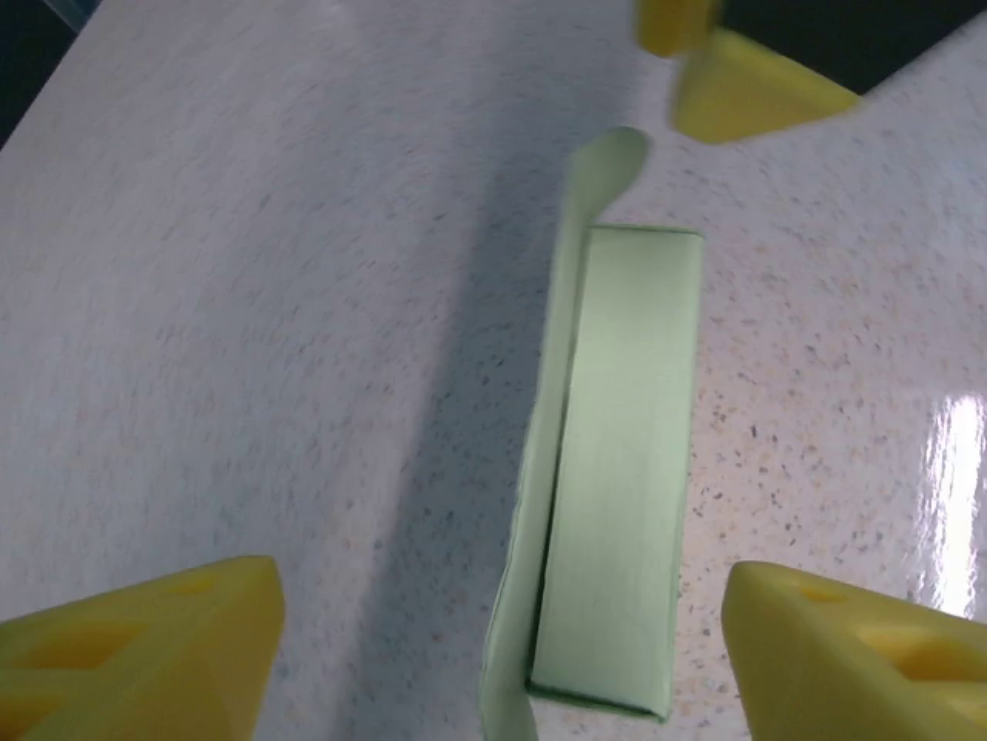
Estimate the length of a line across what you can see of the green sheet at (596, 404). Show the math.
Physical size ≈ 16.2 cm
Edge pixels: (575, 701), (617, 130)
Apparent size = √((617 - 575)² + (701 - 130)²) = 573 px
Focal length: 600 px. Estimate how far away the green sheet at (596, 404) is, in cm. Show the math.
Depth = focal length × physical size / apparent size = 600 × 16.2 / 573 = 17.0 cm
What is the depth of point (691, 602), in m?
0.251
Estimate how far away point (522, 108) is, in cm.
37.5
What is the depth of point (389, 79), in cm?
41.4
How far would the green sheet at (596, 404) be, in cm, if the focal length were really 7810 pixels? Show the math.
Depth = focal length × physical size / apparent size = 7810 × 16.2 / 573 = 220.8 cm
